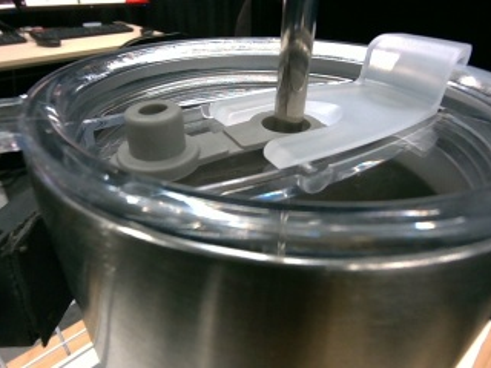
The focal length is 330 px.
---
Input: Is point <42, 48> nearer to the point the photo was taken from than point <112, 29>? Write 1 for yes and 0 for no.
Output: 1
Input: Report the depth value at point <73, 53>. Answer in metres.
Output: Its depth is about 1.31 m.
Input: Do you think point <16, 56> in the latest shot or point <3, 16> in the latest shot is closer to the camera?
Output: Point <16, 56> in the latest shot, I think.
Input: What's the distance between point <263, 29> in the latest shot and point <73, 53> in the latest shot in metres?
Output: They're about 0.76 m apart.
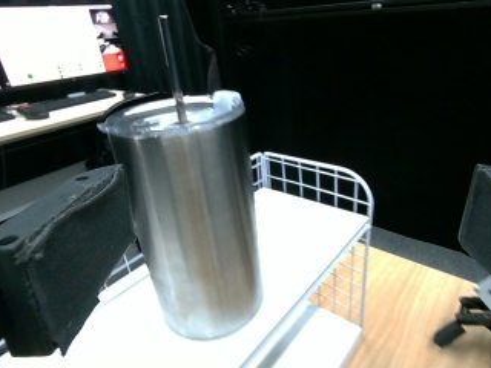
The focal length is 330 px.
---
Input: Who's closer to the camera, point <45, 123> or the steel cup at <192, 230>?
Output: The steel cup at <192, 230> sits closer.
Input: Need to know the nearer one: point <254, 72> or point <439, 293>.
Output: That's point <439, 293>.
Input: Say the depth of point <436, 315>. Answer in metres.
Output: Roughly 0.47 m.
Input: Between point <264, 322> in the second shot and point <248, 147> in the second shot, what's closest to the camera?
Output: Point <248, 147> in the second shot.
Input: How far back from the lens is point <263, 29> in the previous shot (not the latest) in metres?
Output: Point <263, 29> in the previous shot (not the latest) sits about 1.21 m away.
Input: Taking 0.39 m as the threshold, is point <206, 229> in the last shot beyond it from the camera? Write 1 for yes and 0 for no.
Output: 0
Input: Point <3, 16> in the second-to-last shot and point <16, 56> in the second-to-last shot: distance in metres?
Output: Straight line: 0.44 m.
